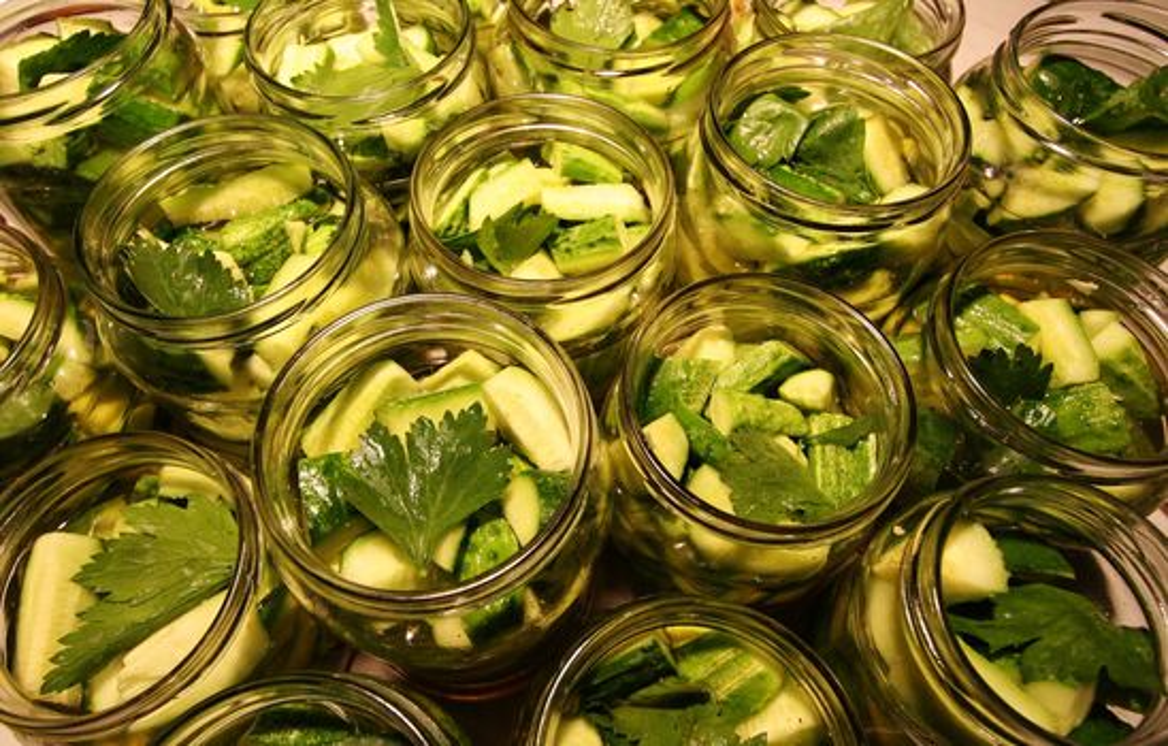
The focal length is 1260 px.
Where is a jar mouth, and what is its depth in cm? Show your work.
Pixel: (376, 346)
Edge pixels: (261, 491), (576, 371)
Apparent size = √((576 - 261)² + (491 - 371)²) = 337 px
True size ≈ 8.4 cm
Depth = focal length · true size / apparent size = 1260 · 8.4 / 337 = 31.4 cm
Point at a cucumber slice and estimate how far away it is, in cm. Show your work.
Pixel: (50, 608)
Edge pixels: (35, 698), (62, 531)
Apparent size = √((62 - 35)² + (698 - 531)²) = 169 px
True size ≈ 4.3 cm
Depth = focal length · true size / apparent size = 1260 · 4.3 / 169 = 32.1 cm
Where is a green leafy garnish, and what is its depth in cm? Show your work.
Pixel: (1064, 638)
Edge pixels: (951, 612), (1156, 668)
Apparent size = √((1156 - 951)² + (668 - 612)²) = 213 px
True size ≈ 5.0 cm
Depth = focal length · true size / apparent size = 1260 · 5.0 / 213 = 29.6 cm
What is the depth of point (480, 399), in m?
0.32
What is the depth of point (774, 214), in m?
0.35
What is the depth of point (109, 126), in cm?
36.8
